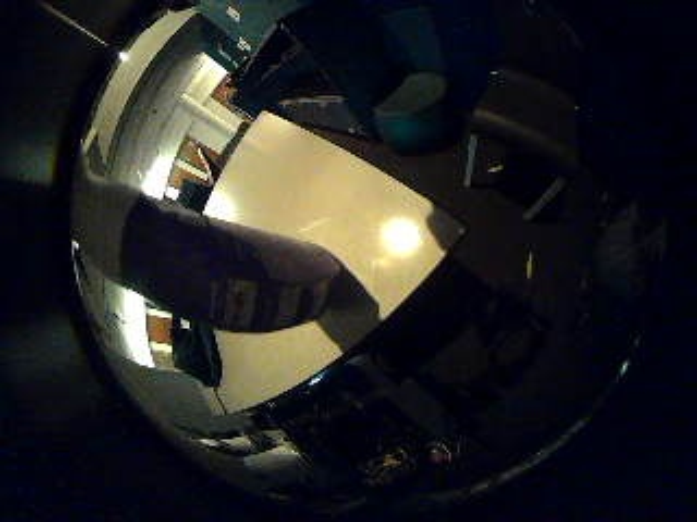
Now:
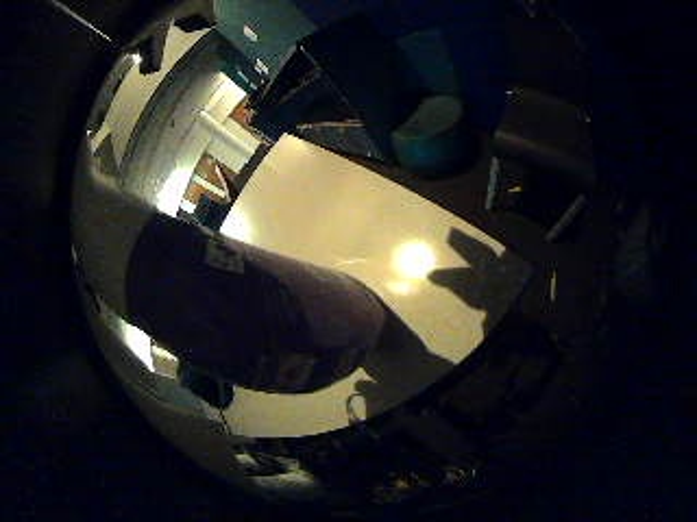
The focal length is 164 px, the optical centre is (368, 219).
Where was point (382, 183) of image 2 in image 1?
[341, 156]
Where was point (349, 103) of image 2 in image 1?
[331, 80]
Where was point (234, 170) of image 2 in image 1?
[216, 152]
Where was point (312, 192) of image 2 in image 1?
[283, 167]
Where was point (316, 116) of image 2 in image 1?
[298, 92]
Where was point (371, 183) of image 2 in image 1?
[332, 156]
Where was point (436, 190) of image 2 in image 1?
[415, 165]
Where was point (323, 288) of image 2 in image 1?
[275, 239]
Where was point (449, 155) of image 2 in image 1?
[431, 132]
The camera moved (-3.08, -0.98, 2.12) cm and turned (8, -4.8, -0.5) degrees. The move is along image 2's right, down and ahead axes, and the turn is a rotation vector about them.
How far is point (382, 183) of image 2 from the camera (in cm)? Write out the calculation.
Match in image 1: (341, 156)
Lens distortion: small
With the camera's turn undone = (341, 156) rotated by (-8, 4.8, 0.5) degrees = (356, 181)
Disparity in x = 356 - 382 = -26 px
Pixels from centre = 356 - 368 = -12 px
Depth = (focal length * move right - pixels from centre * move ahead) / disparity = (164 * (-3.08) - (-12) * 2.12) / (-26) = (-505.12 - (-25.44)) / (-26) = -479.68 / (-26) = 18.4 cm
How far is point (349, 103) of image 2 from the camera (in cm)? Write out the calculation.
Match in image 1: (331, 80)
Lens distortion: too large to triangulate
Estimated depth ~ 80.2 cm
